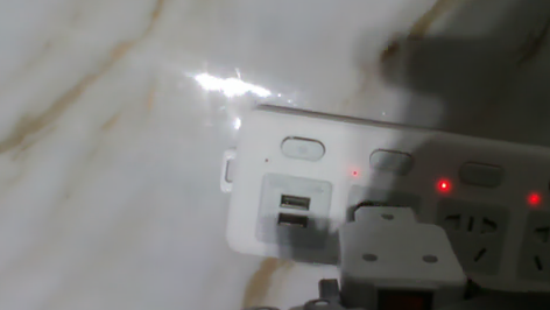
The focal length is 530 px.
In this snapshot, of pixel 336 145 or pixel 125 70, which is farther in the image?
pixel 125 70

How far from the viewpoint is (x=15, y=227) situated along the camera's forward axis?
289mm

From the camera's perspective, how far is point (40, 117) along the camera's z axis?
0.920 ft

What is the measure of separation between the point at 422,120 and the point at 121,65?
0.157 meters

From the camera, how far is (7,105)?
28.1 centimetres

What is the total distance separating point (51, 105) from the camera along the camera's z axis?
0.279 m

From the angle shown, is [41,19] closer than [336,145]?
No

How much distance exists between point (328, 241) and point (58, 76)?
0.160m

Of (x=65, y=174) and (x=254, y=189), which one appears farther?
(x=65, y=174)

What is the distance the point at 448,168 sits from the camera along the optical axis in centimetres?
24.2

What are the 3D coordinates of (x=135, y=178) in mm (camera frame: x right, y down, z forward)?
(-73, 13, 282)

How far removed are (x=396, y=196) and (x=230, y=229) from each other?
81 millimetres

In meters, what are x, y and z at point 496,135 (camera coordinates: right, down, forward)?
(0.115, -0.010, 0.269)

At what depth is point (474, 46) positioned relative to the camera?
0.264 metres

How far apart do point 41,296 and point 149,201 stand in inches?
3.17

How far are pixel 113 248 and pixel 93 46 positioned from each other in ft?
0.349

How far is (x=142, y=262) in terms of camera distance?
287 millimetres

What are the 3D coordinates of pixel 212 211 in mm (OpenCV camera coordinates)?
(-33, 30, 282)

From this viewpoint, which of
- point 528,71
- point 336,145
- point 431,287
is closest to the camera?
point 431,287

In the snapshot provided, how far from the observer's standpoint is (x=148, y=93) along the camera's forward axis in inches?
10.86

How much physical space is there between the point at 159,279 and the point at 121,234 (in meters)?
0.031

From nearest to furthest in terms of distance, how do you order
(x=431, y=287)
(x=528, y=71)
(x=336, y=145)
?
(x=431, y=287) → (x=336, y=145) → (x=528, y=71)

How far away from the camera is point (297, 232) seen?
9.86 inches
